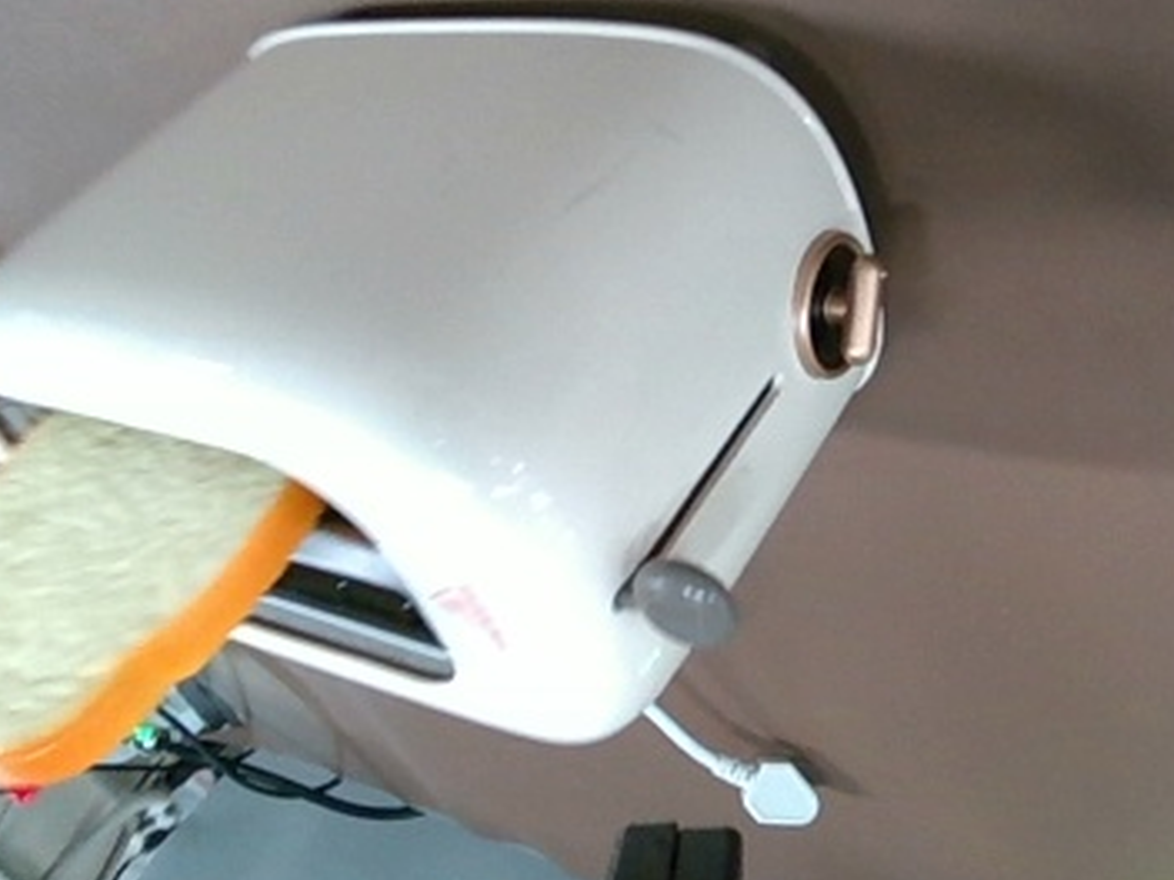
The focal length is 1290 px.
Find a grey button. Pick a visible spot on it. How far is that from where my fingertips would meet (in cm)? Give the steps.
Where the fingertips would meet: pixel (690, 861), depth ≈ 15.5 cm
Grey button: pixel (682, 598), depth ≈ 27.3 cm
Ahead = object depth − fingertip depth = 27.3 − 15.5 = 11.8 cm
Right of the fingertips ≈ -0.9 cm
Down from the fingertips ≈ -1.5 cm
Distance = √(ahead² + right² + down²) = √(11.8² + (-0.9)² + (-1.5)²) = 11.9 cm
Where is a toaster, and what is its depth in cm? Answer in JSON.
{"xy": [425, 285], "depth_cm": 28.1}
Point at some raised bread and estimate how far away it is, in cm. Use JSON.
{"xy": [58, 601], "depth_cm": 30.3}
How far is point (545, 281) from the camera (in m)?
0.282
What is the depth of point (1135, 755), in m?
0.509
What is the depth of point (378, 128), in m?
0.338
